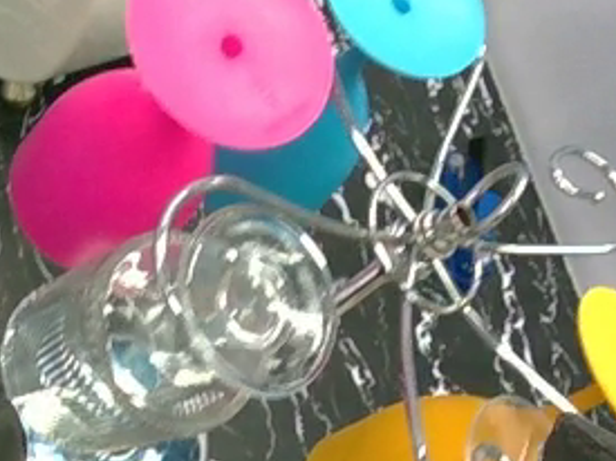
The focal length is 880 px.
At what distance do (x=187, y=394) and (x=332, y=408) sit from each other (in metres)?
0.44

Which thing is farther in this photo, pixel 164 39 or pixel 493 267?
pixel 493 267

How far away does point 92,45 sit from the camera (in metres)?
0.55

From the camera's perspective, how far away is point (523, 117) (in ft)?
3.44

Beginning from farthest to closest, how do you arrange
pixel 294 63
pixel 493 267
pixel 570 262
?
1. pixel 570 262
2. pixel 493 267
3. pixel 294 63

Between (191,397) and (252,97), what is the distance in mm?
103

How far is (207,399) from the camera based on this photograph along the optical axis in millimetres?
259

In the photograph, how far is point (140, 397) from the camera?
259mm

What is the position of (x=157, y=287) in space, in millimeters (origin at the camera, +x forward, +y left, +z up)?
(243, 42, -16)

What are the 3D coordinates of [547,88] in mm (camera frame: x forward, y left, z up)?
(1025, -274, 161)

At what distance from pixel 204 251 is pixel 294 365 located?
4.2cm

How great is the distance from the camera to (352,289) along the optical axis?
34.1cm

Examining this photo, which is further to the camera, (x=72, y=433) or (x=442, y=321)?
(x=442, y=321)

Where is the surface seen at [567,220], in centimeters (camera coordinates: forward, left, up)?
(99.1, -29.0, 1.0)

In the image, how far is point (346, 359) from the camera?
0.71 m

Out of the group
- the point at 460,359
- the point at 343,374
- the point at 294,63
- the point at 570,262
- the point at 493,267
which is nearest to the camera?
the point at 294,63

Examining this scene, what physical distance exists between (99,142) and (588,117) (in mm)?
742

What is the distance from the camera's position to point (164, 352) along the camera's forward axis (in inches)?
9.73

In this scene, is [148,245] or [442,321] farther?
[442,321]

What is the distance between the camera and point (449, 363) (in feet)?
2.55

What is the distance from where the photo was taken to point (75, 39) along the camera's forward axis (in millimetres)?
525

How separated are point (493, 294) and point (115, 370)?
644 millimetres

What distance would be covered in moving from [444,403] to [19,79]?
1.167 feet
